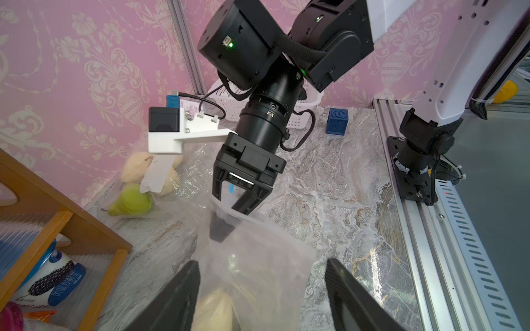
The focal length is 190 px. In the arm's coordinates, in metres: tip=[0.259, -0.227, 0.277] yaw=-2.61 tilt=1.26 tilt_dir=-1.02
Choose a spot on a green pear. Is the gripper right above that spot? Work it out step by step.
Green pear: at (133, 202)
Spot straight below the gripper: (276, 329)
Gap right in the picture: about -0.287 m
Gap up in the picture: about 0.187 m
Picture right, in the arm's axes = (cos(yaw), sin(yaw)) = (cos(-2.61), sin(-2.61)) = (-0.862, -0.507)
Picture up, in the arm's axes = (-sin(yaw), cos(yaw)) = (0.507, -0.862)
Move = gap right * picture right + gap up * picture up = -0.287 * (-0.862, -0.507) + 0.187 * (0.507, -0.862) = (0.342, -0.016) m
Goal = tip + move = (0.259, -0.227) + (0.342, -0.016) = (0.601, -0.243) m
Distance to move = sqrt(0.342^2 + (-0.016)^2) = 0.342 m
Lined up (within 0.02 m)? 0.342 >= 0.02, so no
